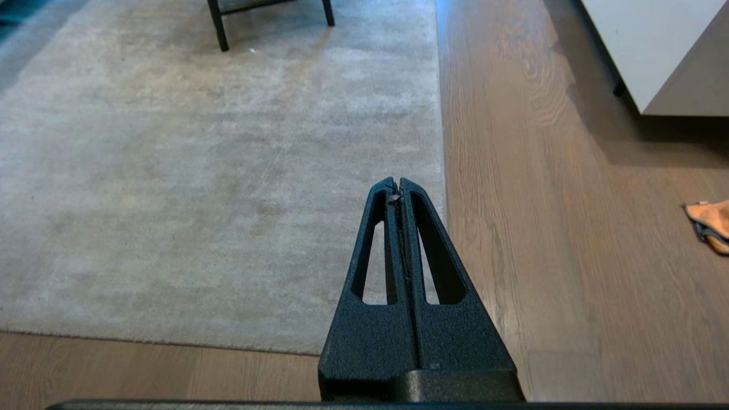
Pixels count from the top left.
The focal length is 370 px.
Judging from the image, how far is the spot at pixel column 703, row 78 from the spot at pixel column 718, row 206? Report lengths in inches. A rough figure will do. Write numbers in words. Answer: twelve inches
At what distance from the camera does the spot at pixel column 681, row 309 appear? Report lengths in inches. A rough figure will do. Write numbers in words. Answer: twenty-nine inches
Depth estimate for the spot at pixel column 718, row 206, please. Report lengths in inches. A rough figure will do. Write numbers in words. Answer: thirty-three inches
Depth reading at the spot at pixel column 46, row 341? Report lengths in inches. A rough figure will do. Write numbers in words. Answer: thirty inches
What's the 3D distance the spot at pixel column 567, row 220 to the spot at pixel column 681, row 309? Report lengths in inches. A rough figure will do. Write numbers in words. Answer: eleven inches
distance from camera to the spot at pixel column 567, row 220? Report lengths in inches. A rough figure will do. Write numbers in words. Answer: thirty-four inches
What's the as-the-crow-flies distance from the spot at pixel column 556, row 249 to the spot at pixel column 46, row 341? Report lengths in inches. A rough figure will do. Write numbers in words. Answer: forty-four inches
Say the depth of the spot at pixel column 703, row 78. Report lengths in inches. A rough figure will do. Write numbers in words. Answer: thirty-two inches
